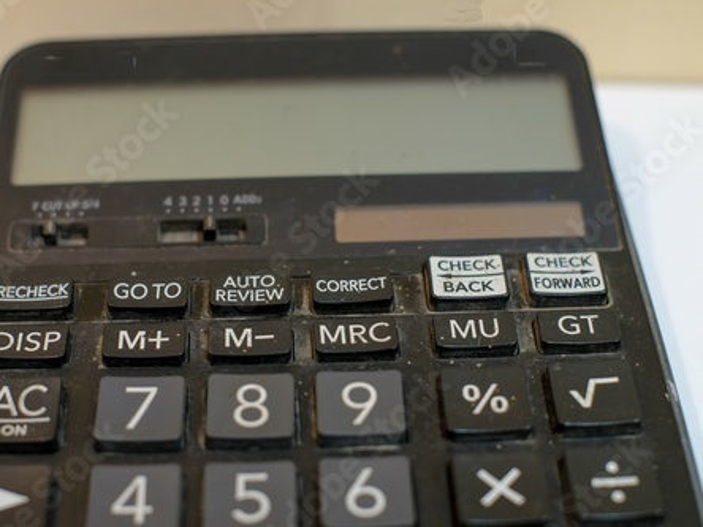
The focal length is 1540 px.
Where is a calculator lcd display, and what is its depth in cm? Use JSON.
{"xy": [296, 127], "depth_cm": 33.6}
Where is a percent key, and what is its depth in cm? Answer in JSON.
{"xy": [485, 402], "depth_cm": 28.6}
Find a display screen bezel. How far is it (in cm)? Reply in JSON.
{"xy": [303, 189], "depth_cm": 32.5}
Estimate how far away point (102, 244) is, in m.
0.317
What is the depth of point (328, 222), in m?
0.320
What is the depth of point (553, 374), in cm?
29.0
